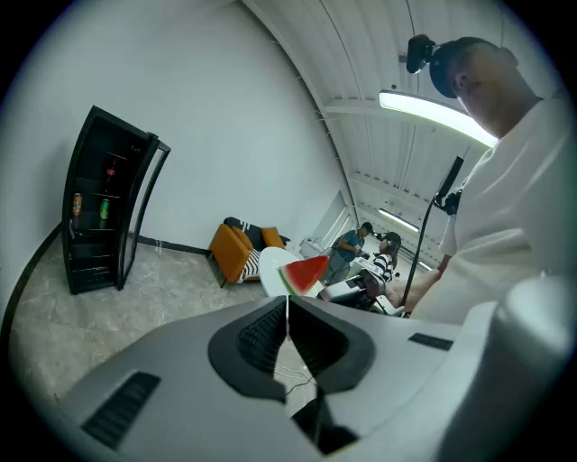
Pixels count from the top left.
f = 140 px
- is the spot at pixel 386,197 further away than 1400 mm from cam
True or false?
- true
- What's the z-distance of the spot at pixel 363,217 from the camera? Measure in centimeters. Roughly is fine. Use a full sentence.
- Looking through the camera, the spot at pixel 363,217 is about 451 cm away.
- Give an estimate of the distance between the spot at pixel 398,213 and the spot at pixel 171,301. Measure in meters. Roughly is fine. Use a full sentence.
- The estimated distance from the spot at pixel 171,301 to the spot at pixel 398,213 is 4.53 m.
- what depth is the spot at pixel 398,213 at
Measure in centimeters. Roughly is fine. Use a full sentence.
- The distance from the camera to the spot at pixel 398,213 is 302 cm.
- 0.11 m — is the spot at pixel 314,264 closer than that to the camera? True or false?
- false
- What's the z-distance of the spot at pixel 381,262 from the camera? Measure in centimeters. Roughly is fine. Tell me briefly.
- The spot at pixel 381,262 sits 113 cm from the camera.
